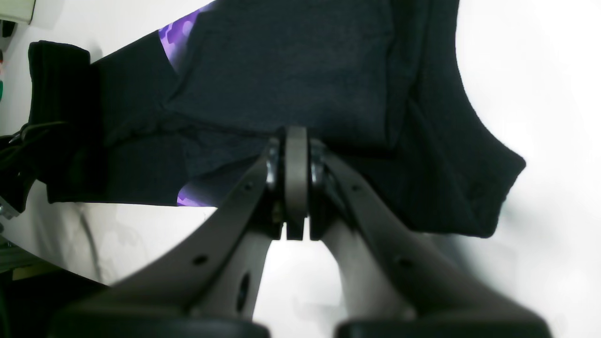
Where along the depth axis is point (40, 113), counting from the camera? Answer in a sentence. Along the camera's viewing axis, point (40, 113) is 29 centimeters out.
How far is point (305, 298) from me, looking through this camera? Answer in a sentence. The camera is separated from point (305, 298) by 20 centimeters.
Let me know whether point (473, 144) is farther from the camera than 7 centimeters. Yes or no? yes
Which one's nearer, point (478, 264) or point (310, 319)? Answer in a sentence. Out of point (478, 264) and point (310, 319), closest to the camera is point (478, 264).
